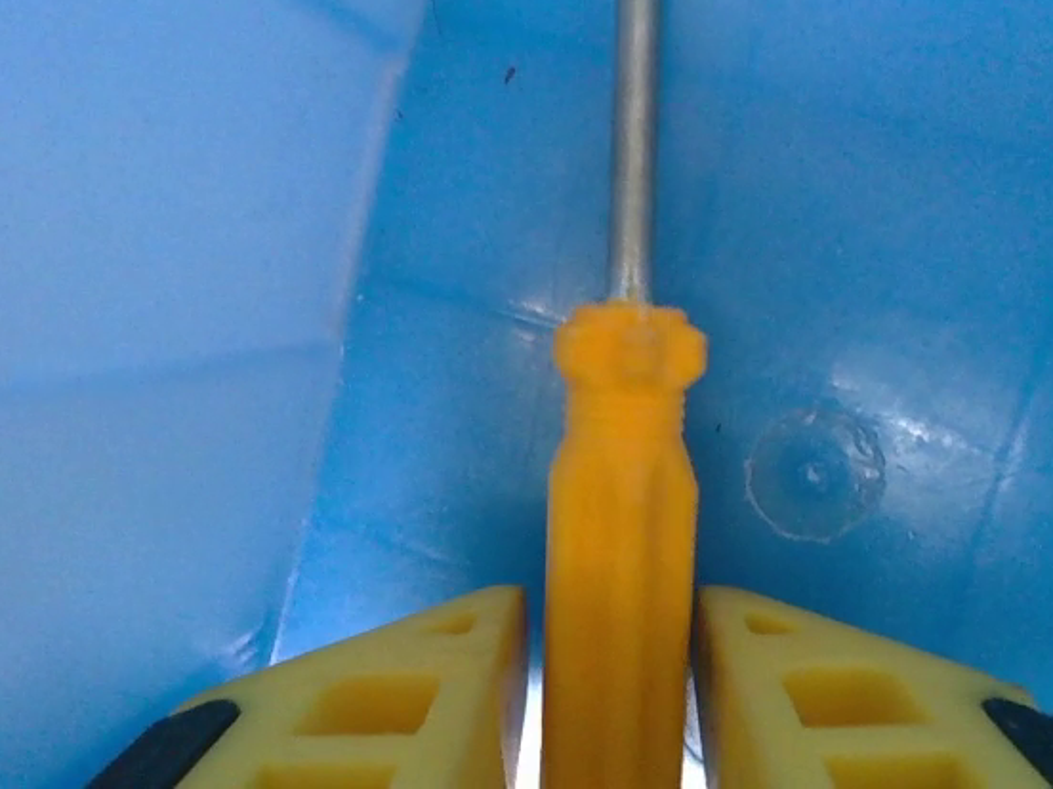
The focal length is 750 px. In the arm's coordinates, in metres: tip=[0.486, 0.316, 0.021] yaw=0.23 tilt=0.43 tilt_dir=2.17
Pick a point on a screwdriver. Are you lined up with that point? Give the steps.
Screwdriver: at (622, 465)
Spot straight below the gripper: (611, 623)
Offset right in the image ≈ 0.004 m
Offset up in the image ≈ 0.024 m
Image right, in the arm's axes = (cos(yaw), sin(yaw)) = (cos(0.23), sin(0.23)) = (0.974, 0.228)
Image up, in the arm's axes = (-sin(yaw), cos(yaw)) = (-0.228, 0.974)
Move = offset right × image right + offset up × image up = 0.004 × (0.974, 0.228) + 0.024 × (-0.228, 0.974) = (-0.002, 0.024) m
Target = tip + move = (0.486, 0.316) + (-0.002, 0.024) = (0.484, 0.340) m
Length of the move = √((-0.002)² + 0.024²) = 0.024 m
Lined up (within 0.02 m)? 0.024 ≥ 0.02, so no
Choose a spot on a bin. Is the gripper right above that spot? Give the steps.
Bin: at (178, 161)
Spot straight below the gripper: (611, 623)
Offset right in the image ≈ -0.031 m
Offset up in the image ≈ 0.052 m
Image right, in the arm's axes = (cos(yaw), sin(yaw)) = (cos(0.23), sin(0.23)) = (0.974, 0.228)
Image up, in the arm's axes = (-sin(yaw), cos(yaw)) = (-0.228, 0.974)
Move = offset right × image right + offset up × image up = -0.031 × (0.974, 0.228) + 0.052 × (-0.228, 0.974) = (-0.042, 0.044) m
Target = tip + move = (0.486, 0.316) + (-0.042, 0.044) = (0.444, 0.360) m
Length of the move = √((-0.042)² + 0.044²) = 0.061 m
Lined up (within 0.02 m)? 0.061 ≥ 0.02, so no
